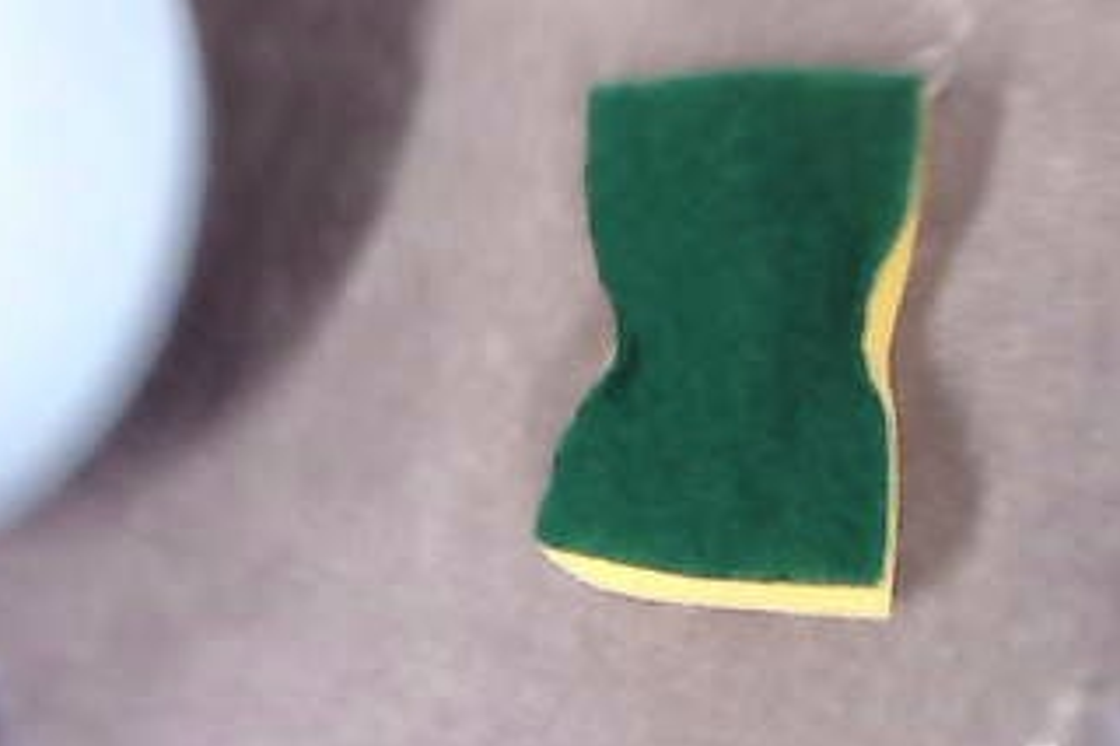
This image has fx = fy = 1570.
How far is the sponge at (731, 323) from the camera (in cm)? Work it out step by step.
True span ≈ 10.4 cm
Edge pixels: (712, 605), (749, 67)
Span in the image = sqrt((749 - 712)^2 + (605 - 67)^2) = 539 px
Distance = focal length * true span / span in the image = 1570 * 10.4 / 539 = 30.3 cm
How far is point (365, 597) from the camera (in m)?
0.345
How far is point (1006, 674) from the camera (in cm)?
29.6
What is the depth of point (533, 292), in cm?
34.9
